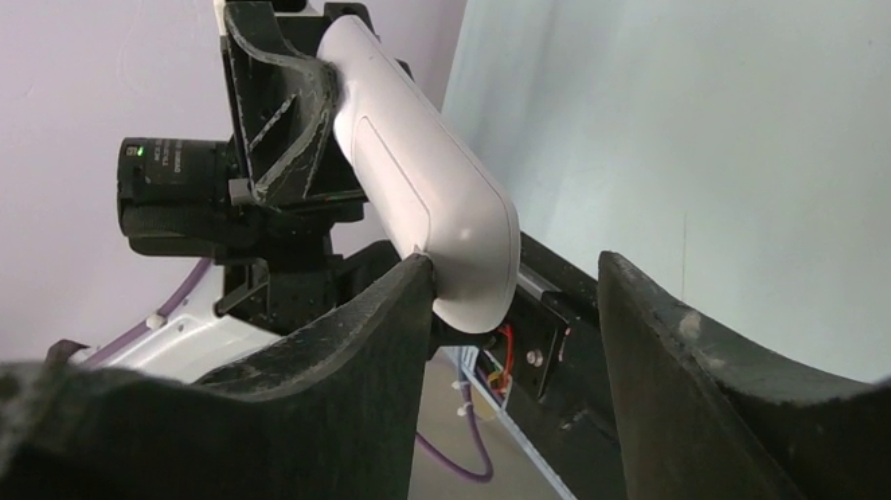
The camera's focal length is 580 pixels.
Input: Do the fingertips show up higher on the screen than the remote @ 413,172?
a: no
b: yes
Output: a: no
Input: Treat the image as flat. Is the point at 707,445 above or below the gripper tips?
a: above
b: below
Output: b: below
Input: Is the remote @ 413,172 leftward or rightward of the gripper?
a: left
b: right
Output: a: left
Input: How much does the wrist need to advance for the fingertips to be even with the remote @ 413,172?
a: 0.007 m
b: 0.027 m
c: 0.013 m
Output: b: 0.027 m
